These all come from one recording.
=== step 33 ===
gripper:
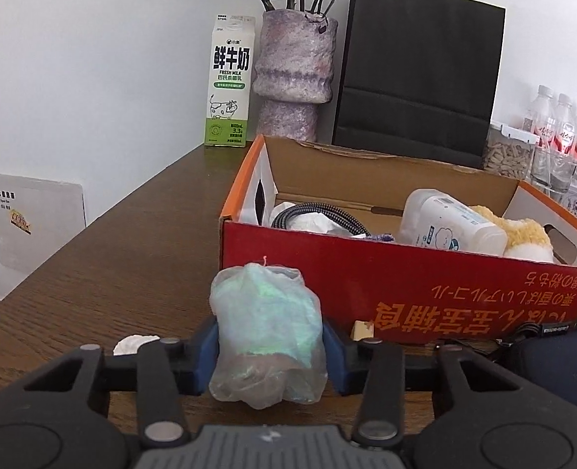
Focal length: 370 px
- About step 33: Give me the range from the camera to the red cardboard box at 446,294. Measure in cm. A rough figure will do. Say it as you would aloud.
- Nineteen centimetres.
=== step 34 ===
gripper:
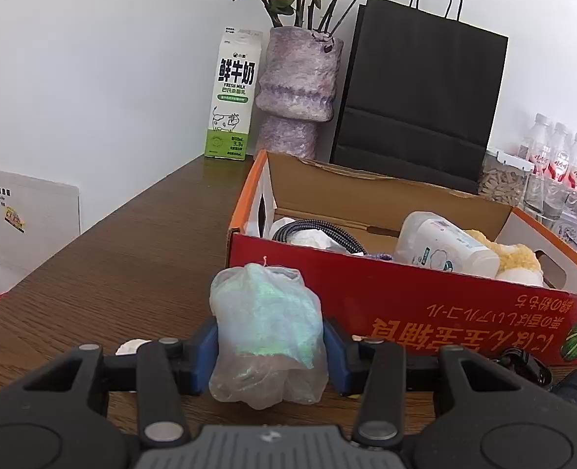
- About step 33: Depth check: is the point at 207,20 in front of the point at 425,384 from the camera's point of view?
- Nope.
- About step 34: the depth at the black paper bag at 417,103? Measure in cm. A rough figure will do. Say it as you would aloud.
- Fifty-four centimetres.
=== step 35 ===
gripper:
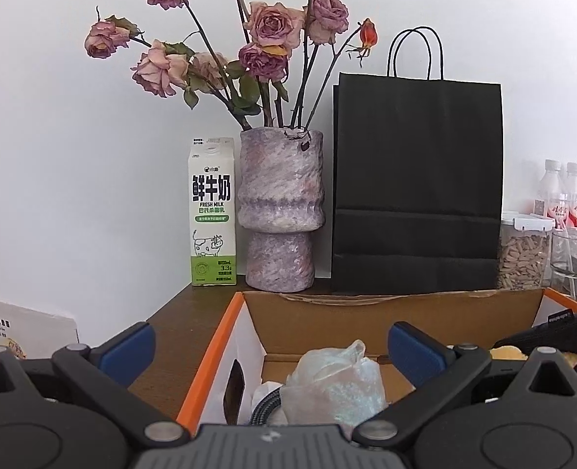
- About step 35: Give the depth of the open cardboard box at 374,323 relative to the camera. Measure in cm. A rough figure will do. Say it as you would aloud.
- Thirty-three centimetres.
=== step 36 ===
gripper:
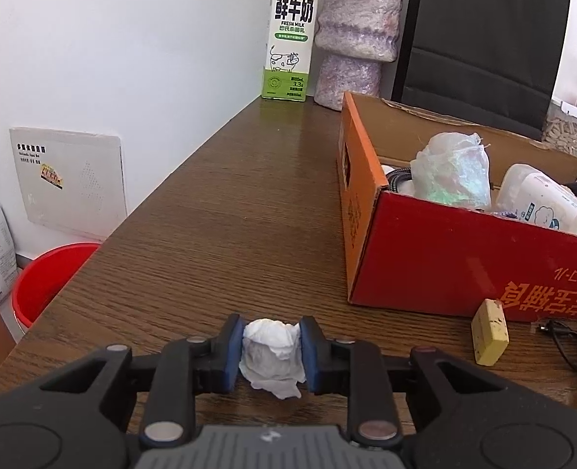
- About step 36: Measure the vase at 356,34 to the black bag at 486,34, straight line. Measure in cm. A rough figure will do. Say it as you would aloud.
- Twenty-one centimetres.
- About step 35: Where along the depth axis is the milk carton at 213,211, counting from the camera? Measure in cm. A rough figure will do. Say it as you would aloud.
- Fifty-five centimetres.
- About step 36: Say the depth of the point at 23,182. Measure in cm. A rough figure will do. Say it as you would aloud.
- Ninety centimetres.
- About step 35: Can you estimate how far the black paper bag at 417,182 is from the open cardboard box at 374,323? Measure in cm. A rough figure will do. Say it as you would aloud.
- Twenty-five centimetres.
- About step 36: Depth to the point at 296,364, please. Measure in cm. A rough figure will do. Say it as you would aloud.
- Thirteen centimetres.
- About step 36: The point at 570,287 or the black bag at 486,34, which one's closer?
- The point at 570,287.
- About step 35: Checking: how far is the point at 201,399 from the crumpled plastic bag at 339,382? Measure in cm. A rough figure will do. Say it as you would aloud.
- Seven centimetres.
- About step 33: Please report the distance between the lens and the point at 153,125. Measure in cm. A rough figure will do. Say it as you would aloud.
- Seventy-one centimetres.
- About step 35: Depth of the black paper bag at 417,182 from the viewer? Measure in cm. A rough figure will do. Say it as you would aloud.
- Fifty centimetres.
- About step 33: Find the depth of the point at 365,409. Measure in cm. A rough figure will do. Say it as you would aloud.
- Seven centimetres.
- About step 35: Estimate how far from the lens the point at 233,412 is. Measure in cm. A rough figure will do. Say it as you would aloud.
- Twenty-one centimetres.
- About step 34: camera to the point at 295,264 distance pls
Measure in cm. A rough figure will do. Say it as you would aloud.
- Nineteen centimetres.
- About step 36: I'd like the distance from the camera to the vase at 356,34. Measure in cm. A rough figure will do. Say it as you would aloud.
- Forty-seven centimetres.
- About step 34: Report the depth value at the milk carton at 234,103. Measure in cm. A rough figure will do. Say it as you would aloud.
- Fifty-nine centimetres.
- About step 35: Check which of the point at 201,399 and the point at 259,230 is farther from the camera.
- The point at 259,230.
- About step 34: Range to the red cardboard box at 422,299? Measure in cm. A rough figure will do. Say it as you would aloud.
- Twenty centimetres.
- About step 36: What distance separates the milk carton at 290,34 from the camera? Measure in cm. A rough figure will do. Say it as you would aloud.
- Fifty-one centimetres.
